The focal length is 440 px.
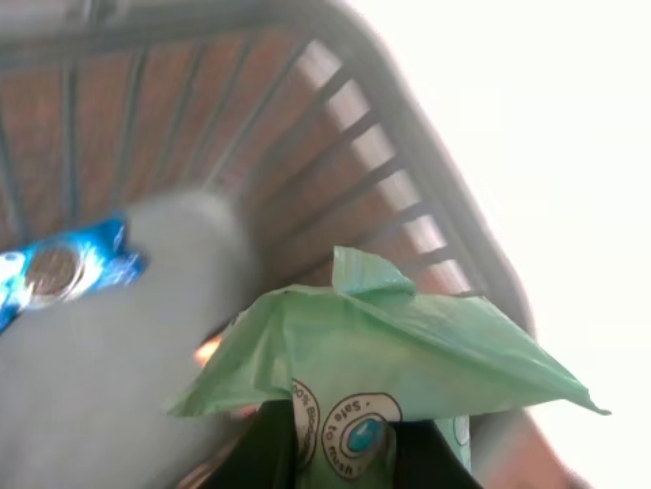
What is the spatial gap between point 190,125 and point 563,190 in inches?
14.26

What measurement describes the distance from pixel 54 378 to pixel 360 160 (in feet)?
0.967

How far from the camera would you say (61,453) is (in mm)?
340

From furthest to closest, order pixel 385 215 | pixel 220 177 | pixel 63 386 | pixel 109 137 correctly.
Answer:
pixel 220 177
pixel 63 386
pixel 385 215
pixel 109 137

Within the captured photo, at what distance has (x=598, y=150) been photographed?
0.403 meters

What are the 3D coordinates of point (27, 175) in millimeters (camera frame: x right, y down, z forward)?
(-180, -41, 268)

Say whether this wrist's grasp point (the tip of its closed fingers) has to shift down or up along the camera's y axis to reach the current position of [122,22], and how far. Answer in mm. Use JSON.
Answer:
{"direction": "up", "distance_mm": 136}

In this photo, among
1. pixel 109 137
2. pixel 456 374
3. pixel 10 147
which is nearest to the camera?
pixel 456 374

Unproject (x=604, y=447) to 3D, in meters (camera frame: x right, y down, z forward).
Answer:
(0.369, 0.269, 0.569)

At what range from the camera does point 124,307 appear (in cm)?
39.1

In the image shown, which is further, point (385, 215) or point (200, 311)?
point (200, 311)

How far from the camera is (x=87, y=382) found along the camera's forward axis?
36.2 cm

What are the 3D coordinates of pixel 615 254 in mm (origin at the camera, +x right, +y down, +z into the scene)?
(298, 10, 444)

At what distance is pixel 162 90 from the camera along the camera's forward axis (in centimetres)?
26.5

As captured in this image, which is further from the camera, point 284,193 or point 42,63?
point 284,193

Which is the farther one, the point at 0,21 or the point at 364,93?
the point at 364,93

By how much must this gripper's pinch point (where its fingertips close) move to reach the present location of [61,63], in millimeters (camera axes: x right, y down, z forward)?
(-122, -117, 108)

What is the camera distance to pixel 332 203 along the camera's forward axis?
0.348 m

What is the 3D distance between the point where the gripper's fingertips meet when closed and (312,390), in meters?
0.025

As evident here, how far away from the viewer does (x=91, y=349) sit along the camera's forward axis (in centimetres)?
37.0

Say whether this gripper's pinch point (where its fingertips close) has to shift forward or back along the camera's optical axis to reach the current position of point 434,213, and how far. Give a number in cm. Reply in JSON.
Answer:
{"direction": "forward", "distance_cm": 19.8}

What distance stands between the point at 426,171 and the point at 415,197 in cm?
2.0

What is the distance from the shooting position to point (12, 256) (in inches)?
13.35

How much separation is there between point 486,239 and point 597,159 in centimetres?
20.9

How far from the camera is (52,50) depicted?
194 mm

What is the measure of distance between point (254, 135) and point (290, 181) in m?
0.047

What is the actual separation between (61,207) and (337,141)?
0.207 meters
